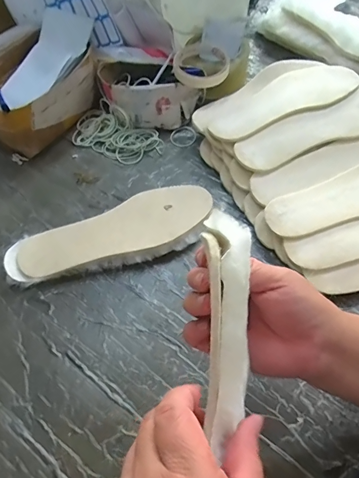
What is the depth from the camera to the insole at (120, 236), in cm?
48.1
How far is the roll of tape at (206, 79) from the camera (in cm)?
58.1
